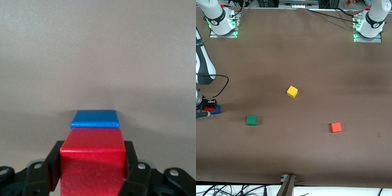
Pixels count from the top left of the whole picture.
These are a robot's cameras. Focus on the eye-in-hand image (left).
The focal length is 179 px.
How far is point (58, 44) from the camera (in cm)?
20.8
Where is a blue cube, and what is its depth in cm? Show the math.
Location: (95, 119)
Edges: (72, 119), (118, 118)
Apparent size = √((118 − 72)² + (119 − 118)²) = 46 px
Physical size ≈ 4.7 cm
Depth = focal length × physical size ÷ apparent size = 179 × 4.7 ÷ 46 = 18.3 cm
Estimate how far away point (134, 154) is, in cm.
13.3
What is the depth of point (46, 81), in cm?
21.4
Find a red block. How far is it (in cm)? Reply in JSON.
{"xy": [92, 166], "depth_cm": 13.3}
